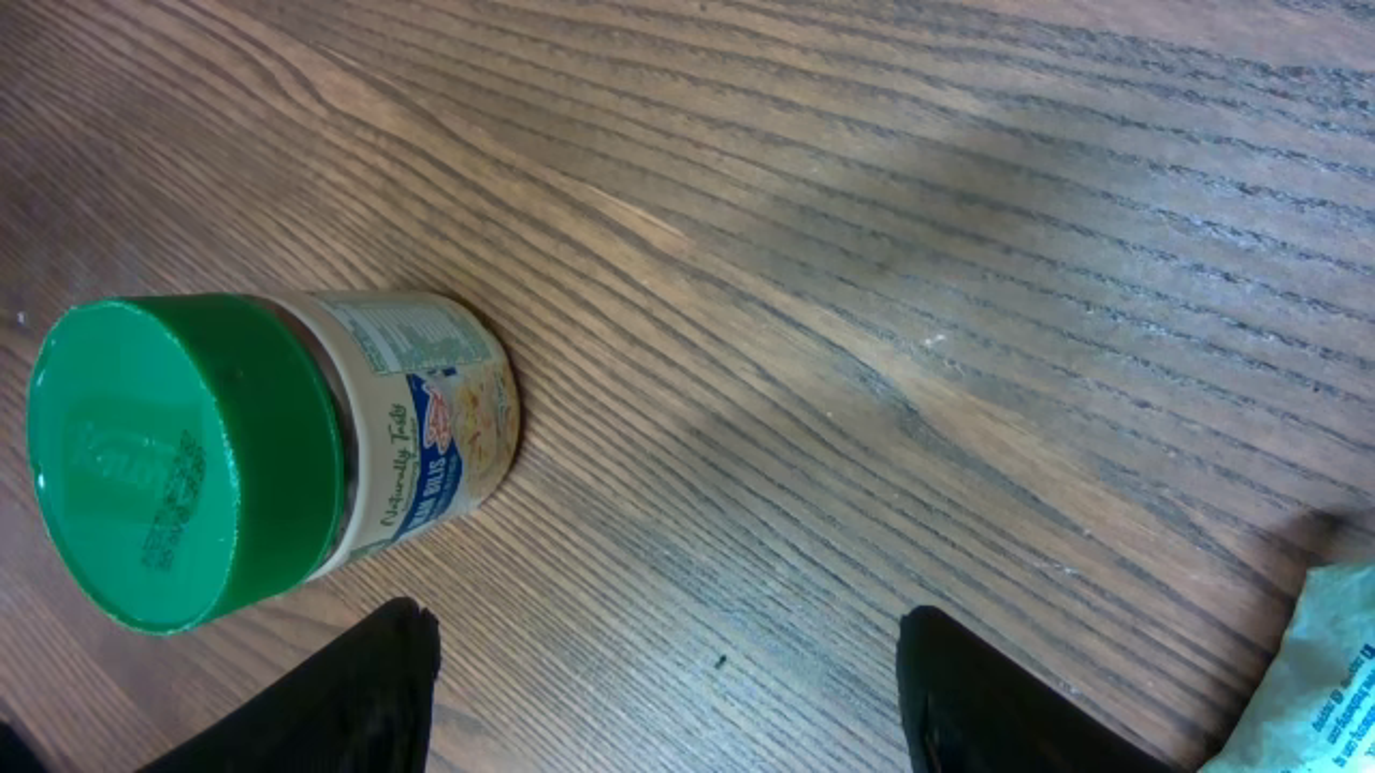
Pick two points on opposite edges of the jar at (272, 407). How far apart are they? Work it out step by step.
Physical size ≈ 6.0 cm
Endpoints: (267, 298), (281, 592)
Apparent size = √((281 - 267)² + (592 - 298)²) = 294 px
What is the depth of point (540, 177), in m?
0.186
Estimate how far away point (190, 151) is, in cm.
24.2
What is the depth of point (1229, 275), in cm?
12.9
